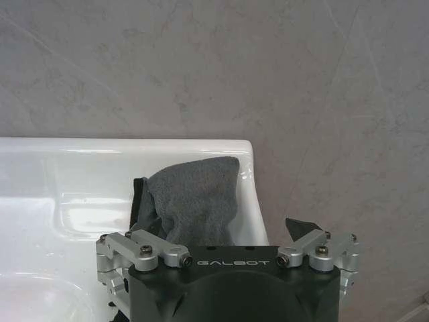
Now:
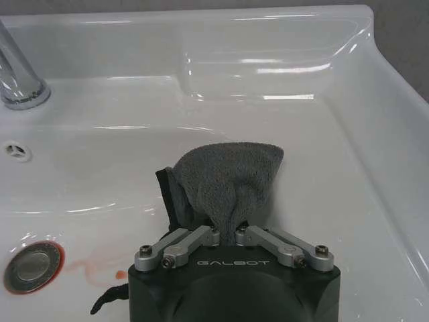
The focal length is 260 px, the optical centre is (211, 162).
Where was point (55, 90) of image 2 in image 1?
out of view
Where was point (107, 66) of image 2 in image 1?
out of view
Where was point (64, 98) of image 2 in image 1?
out of view
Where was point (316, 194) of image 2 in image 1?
out of view
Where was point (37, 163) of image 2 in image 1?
out of view
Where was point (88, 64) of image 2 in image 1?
out of view
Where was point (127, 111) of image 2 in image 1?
out of view
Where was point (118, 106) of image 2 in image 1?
out of view
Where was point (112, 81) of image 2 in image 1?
out of view
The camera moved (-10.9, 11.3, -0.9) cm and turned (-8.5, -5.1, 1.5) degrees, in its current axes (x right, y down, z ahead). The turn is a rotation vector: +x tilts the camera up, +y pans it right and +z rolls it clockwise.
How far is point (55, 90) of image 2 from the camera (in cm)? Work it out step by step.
Same point in image 1: out of view, so can't triangulate
Depth ≈ 28.9 cm
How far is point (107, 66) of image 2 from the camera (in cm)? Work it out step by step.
Same point in image 1: out of view, so can't triangulate
Depth ≈ 29.2 cm
